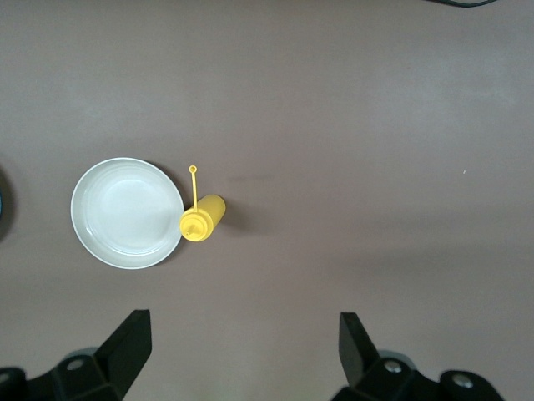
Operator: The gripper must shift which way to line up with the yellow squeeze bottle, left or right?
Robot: left
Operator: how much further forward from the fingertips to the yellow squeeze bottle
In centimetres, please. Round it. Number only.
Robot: 27
